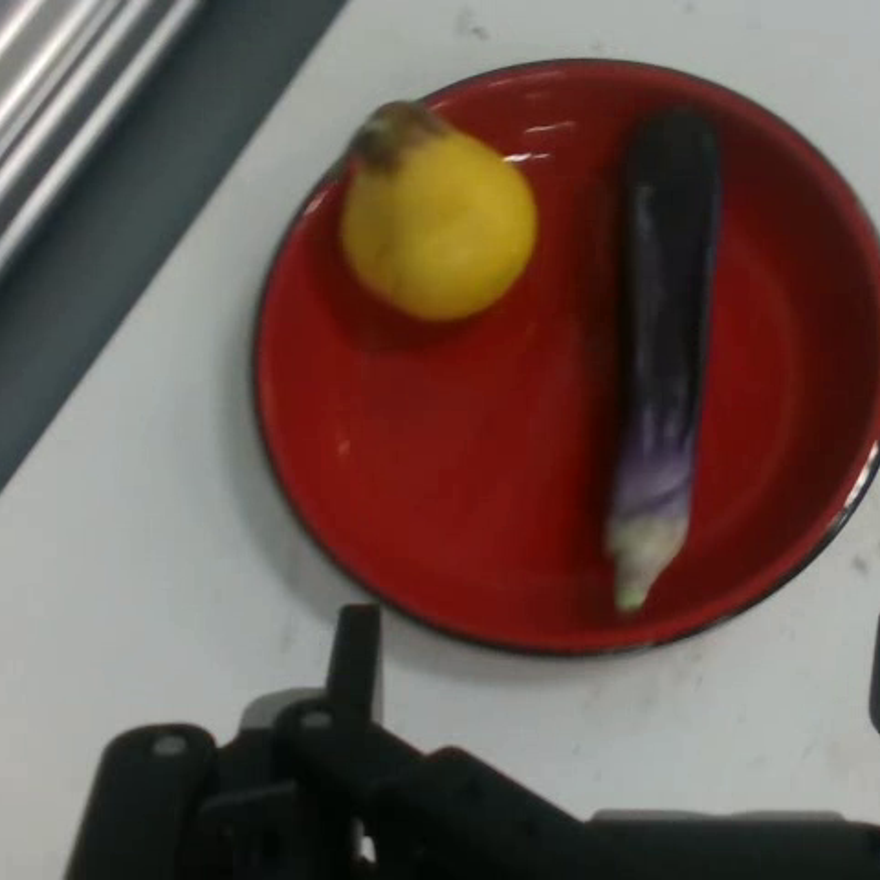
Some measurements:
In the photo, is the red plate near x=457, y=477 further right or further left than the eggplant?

Left.

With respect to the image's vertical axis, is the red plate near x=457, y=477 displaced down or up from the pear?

Down.

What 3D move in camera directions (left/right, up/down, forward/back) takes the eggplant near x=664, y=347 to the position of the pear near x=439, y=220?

83 mm to the left, 47 mm up, 3 mm forward.

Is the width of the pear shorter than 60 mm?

Nope.

